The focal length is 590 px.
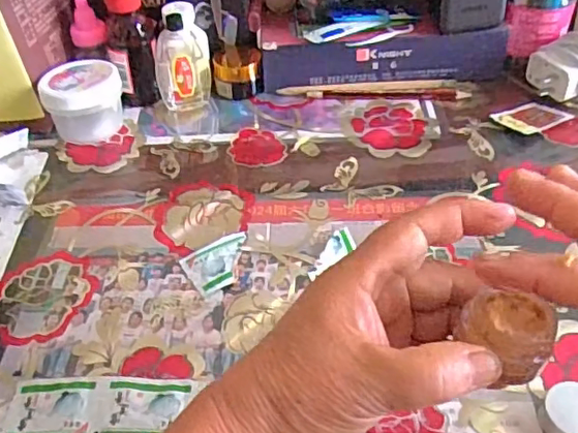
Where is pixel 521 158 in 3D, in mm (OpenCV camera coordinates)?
(177, -44, 470)

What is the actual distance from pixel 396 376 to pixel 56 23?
1.440 feet

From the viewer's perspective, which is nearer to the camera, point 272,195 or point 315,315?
point 315,315

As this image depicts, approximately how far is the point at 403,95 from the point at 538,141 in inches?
4.68

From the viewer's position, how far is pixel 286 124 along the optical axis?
0.514 metres

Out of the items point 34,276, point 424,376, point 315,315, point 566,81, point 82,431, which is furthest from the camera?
point 566,81

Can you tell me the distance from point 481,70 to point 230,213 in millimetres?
271

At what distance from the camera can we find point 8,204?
43.7 cm

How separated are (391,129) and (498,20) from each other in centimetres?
13.0

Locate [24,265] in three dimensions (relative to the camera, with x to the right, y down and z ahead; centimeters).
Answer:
(-18.6, 3.4, 40.3)

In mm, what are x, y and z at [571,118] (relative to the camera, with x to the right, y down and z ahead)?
(223, -78, 491)

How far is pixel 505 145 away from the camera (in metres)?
0.481

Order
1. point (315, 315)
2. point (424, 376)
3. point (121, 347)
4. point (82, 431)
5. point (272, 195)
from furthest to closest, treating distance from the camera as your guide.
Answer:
point (272, 195) → point (121, 347) → point (82, 431) → point (315, 315) → point (424, 376)

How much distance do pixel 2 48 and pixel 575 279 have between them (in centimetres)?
43.5

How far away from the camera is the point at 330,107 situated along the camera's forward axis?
1.737ft

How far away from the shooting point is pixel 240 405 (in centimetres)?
23.3

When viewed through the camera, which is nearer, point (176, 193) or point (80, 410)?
point (80, 410)

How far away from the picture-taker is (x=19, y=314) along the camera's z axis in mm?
370

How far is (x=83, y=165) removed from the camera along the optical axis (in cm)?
47.5

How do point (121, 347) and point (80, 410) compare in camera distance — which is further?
point (121, 347)

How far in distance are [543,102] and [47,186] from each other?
0.418 metres

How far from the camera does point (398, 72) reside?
545 mm

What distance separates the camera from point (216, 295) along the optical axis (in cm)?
38.1
